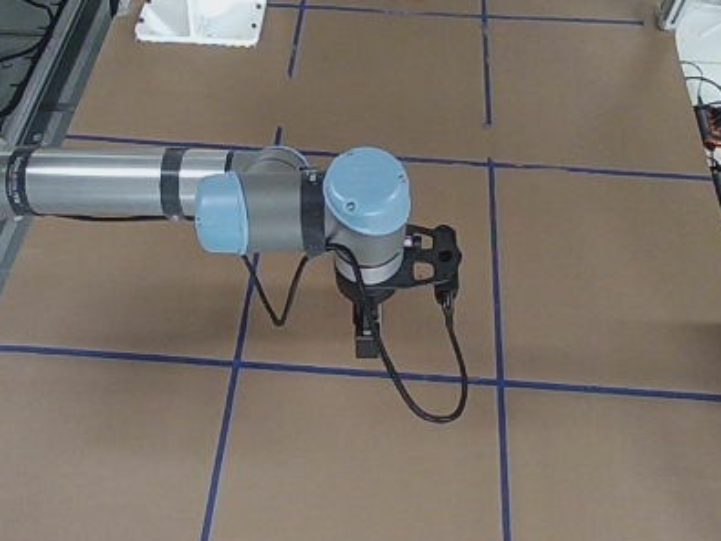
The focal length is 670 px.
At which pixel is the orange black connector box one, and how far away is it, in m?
(712, 117), 1.385 m
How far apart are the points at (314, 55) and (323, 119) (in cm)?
17.3
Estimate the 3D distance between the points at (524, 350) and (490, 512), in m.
0.237
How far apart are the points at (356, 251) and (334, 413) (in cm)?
44.8
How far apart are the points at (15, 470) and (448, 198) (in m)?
0.779
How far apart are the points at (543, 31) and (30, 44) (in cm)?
188.8
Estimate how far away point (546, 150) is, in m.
1.259
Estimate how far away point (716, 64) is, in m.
1.536
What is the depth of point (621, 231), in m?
1.161
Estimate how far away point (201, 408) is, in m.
0.987
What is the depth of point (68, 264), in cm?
112.2
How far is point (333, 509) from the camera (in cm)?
91.2
